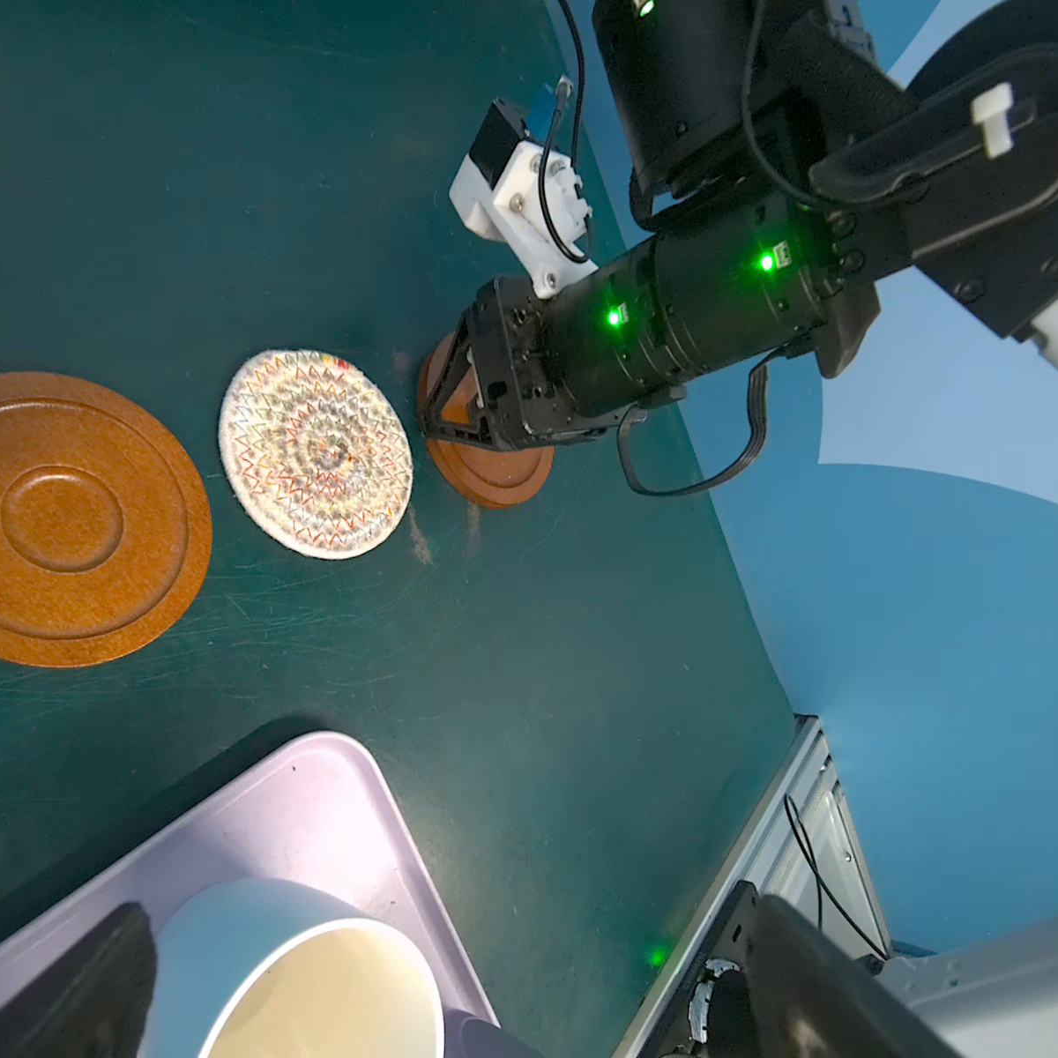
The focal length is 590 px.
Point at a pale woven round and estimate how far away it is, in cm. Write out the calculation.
Pixel: (316, 457)
Endpoints: (315, 352), (315, 556)
Size in the image = 556 − 352 = 204 px
Actual size ≈ 10.0 cm
Distance = focal length × actual size ÷ size in the image = 590 × 10.0 ÷ 204 = 28.9 cm
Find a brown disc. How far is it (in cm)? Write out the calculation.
Pixel: (46, 531)
Endpoints: (15, 661), (72, 378)
Size in the image = √((72 − 15)² + (661 − 378)²) = 289 px
Actual size ≈ 10.5 cm
Distance = focal length × actual size ÷ size in the image = 590 × 10.5 ÷ 289 = 21.4 cm
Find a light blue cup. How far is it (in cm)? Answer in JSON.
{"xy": [323, 964], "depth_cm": 23.7}
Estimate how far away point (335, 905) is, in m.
0.195
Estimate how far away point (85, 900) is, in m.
0.222
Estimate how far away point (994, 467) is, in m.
0.442
